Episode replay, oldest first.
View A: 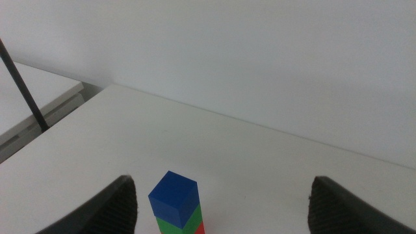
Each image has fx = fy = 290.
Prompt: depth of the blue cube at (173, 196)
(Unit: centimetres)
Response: 38.9 cm

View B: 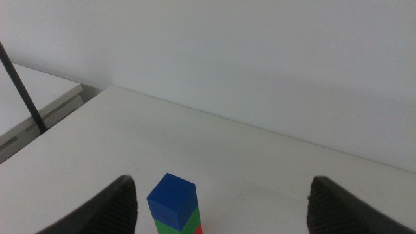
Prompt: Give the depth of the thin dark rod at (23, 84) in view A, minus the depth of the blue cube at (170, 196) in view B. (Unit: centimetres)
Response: 36.1 cm

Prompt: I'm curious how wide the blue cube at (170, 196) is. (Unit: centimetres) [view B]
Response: 6.3 cm

